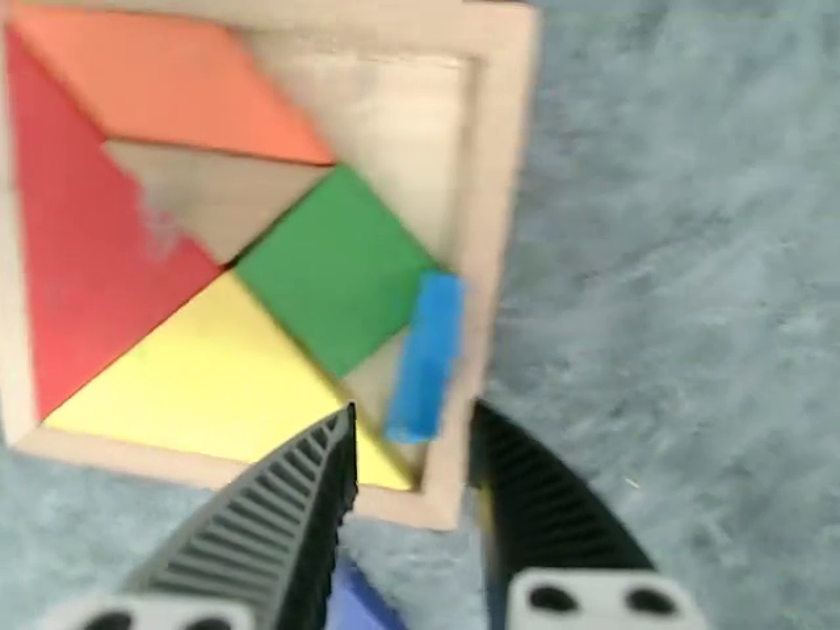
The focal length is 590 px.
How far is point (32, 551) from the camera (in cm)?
20.2
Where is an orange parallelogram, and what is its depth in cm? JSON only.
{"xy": [158, 79], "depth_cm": 12.7}
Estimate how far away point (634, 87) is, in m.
0.120
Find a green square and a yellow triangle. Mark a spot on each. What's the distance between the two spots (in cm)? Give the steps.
Green square: pixel (334, 271), depth ≈ 13.8 cm
Yellow triangle: pixel (209, 379), depth ≈ 15.2 cm
Difference in the image plane ≈ 4.3 cm
Depth difference = 15.2 - 13.8 = 1.4 cm
Straight-line distance = √(difference in the image plane² + depth difference²) = √(4.3² + 1.4²) = 4.5 cm
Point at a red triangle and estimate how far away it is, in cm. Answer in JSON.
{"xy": [72, 250], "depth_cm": 14.6}
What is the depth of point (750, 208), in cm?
12.4
